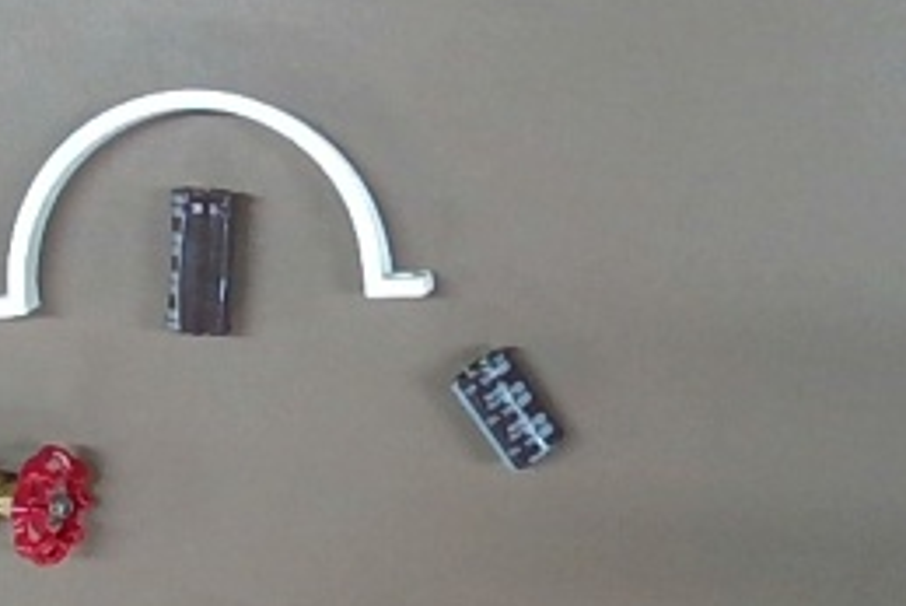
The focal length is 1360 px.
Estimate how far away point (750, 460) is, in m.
0.598
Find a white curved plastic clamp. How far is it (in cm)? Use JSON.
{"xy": [386, 281], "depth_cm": 57.1}
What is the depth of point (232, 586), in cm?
62.3
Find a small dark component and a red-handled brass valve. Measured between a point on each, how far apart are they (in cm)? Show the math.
Small dark component: pixel (204, 218), depth ≈ 57.3 cm
Red-handled brass valve: pixel (43, 499), depth ≈ 58.1 cm
Gap in the image plane ≈ 13.8 cm
Depth gap = 58.1 - 57.3 = 0.8 cm
Straight-line distance = √(gap in the image plane² + depth gap²) = √(13.8² + 0.8²) = 13.8 cm
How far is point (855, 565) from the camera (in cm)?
60.3
